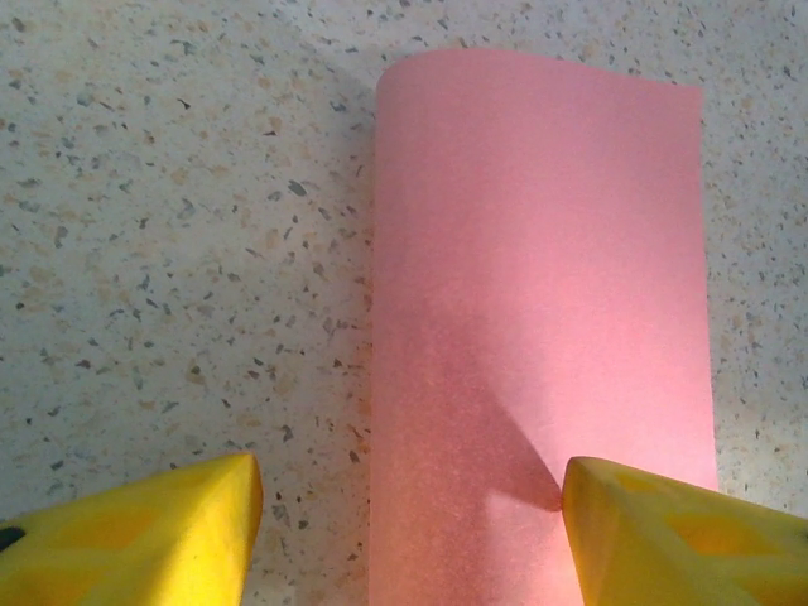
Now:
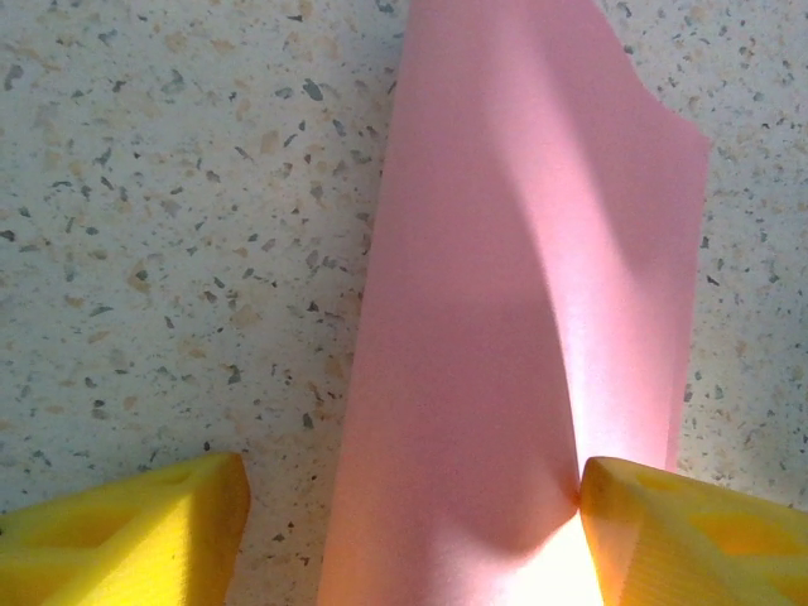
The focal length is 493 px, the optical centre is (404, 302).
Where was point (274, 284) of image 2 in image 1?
[302, 352]
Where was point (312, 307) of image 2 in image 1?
[336, 363]
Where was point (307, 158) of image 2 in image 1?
[305, 244]
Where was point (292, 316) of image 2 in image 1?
[322, 374]
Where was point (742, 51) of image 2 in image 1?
[632, 71]
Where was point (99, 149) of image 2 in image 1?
[139, 277]
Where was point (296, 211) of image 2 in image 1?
[305, 289]
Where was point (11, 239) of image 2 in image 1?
[88, 366]
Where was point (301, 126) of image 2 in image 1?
[294, 220]
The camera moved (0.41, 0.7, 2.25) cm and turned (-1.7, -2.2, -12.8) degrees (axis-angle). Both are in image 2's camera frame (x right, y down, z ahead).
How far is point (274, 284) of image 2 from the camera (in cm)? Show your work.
In image 1: (302, 352)
Lens distortion: small
With the camera's turn undone = (302, 352) rotated by (1.7, 2.2, 12.8) degrees = (315, 316)
Shift in x = 315 − 274 = 41 px
Pixels from centre = 315 − 404 = -89 px
Depth = (focal length × move right − pixels from centre × move ahead) / shift = (493 × 0.41 − (-89) × 2.25) / 41 = (202.13 − (-200.25)) / 41 = 402.38 / 41 = 9.8 cm
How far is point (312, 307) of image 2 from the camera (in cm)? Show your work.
In image 1: (336, 363)
Lens distortion: small
With the camera's turn undone = (336, 363) rotated by (1.7, 2.2, 12.8) degrees = (345, 334)
Shift in x = 345 − 312 = 33 px
Pixels from centre = 345 − 404 = -59 px
Depth = (focal length × move right − pixels from centre × move ahead) / shift = (493 × 0.41 − (-59) × 2.25) / 33 = (202.13 − (-132.75)) / 33 = 334.88 / 33 = 10.1 cm
